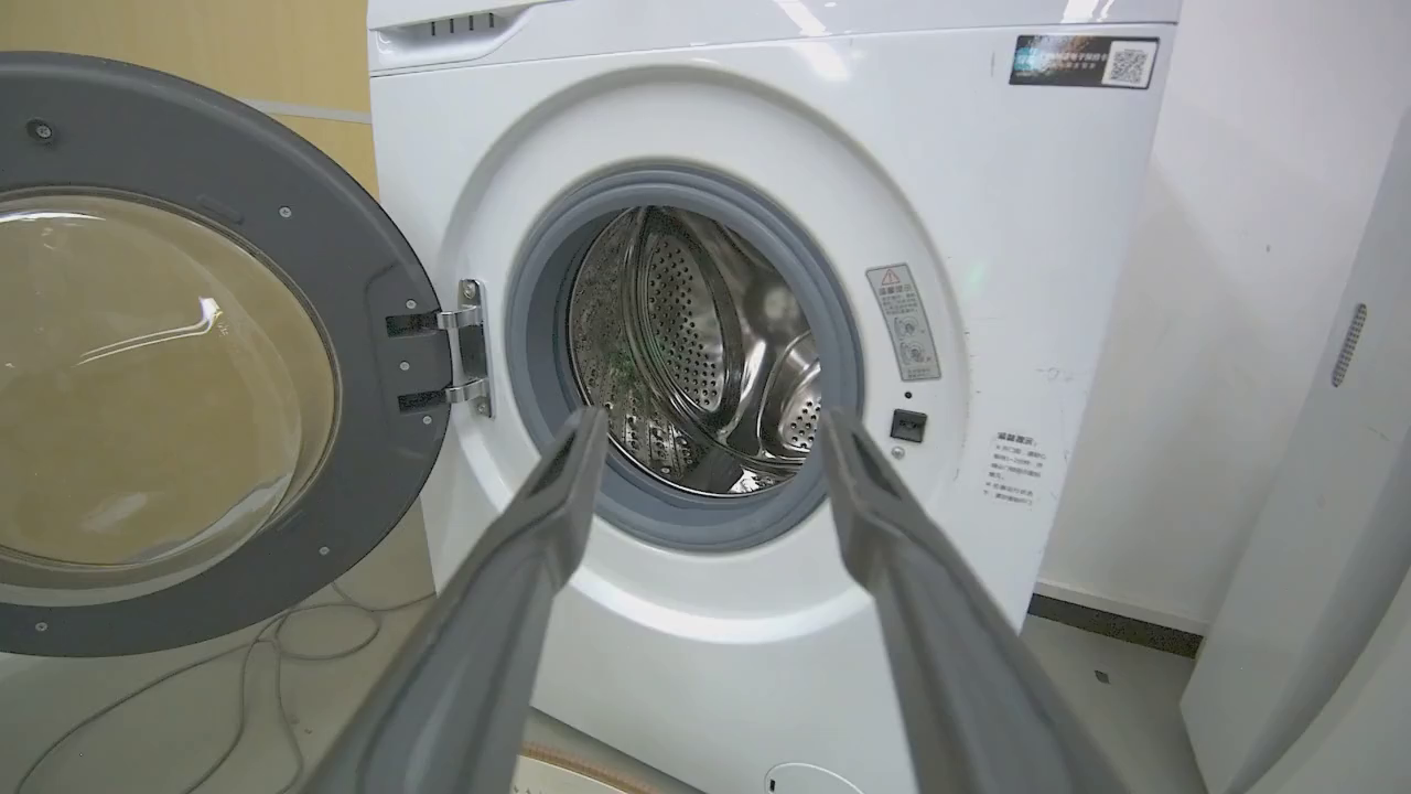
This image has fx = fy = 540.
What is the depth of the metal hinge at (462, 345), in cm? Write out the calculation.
True span ≈ 11.3 cm
Opposite edges: (458, 285), (467, 402)
Span in the image = √((467 - 458)² + (402 - 285)²) = 117 px
Distance from the camera = focal length · true span / span in the image = 540 · 11.3 / 117 = 52.2 cm
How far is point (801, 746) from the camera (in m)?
0.493
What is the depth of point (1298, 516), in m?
0.519
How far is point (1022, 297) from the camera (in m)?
0.314
